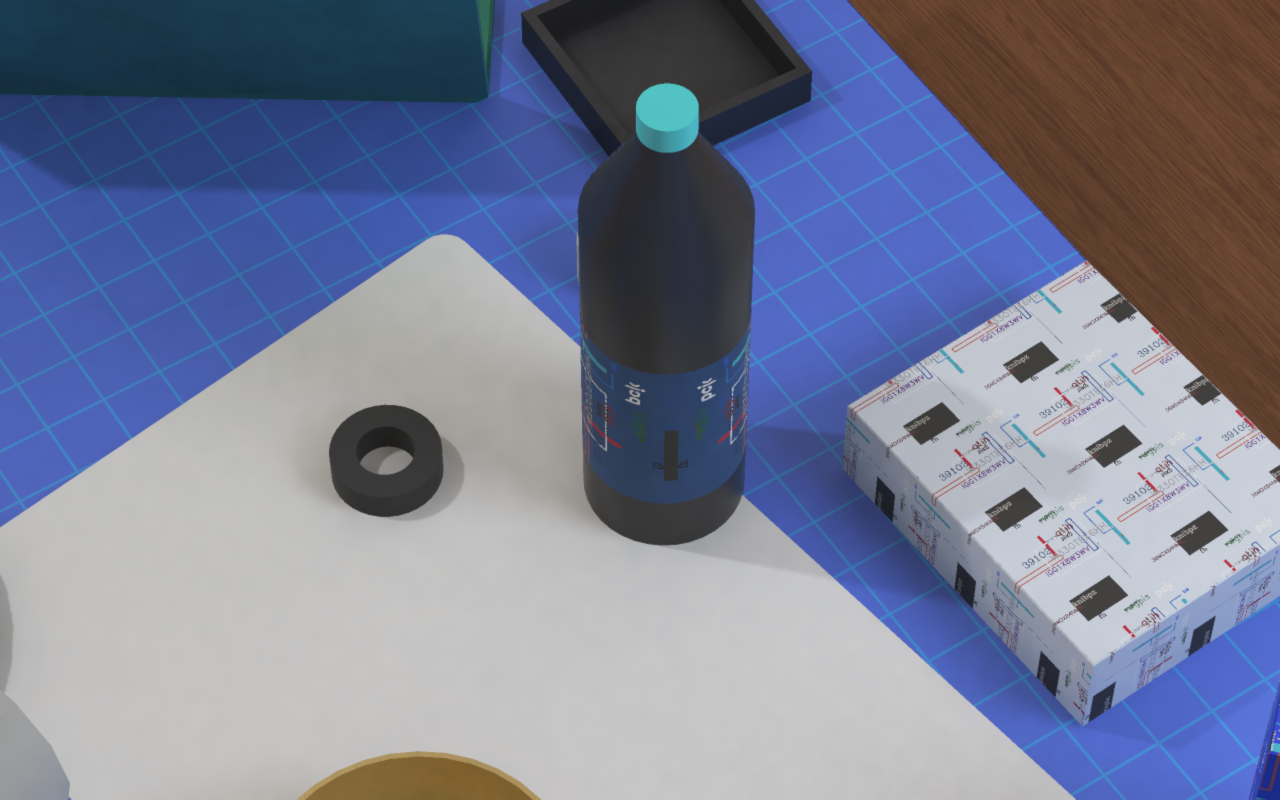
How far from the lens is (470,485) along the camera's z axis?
2.06 metres

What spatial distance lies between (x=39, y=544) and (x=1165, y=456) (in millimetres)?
604

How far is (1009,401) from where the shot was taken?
6.632 feet

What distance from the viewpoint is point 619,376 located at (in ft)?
6.32

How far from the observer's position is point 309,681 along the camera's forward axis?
1.99 m

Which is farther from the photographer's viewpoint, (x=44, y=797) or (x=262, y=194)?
(x=262, y=194)

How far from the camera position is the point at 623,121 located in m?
2.21

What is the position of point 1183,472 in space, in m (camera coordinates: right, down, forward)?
(0.286, 0.038, 1.994)

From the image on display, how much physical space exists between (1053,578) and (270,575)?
41.7cm

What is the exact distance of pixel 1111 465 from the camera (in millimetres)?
1997

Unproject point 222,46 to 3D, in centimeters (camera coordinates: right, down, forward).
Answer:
(-23.7, -20.0, 214.8)

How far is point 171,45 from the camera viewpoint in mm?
2148

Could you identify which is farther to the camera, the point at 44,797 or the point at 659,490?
the point at 659,490

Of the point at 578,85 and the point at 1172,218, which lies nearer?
the point at 578,85

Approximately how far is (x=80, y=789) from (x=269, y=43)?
1.484 feet

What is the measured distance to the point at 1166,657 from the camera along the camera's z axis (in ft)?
6.49

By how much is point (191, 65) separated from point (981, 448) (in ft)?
1.70
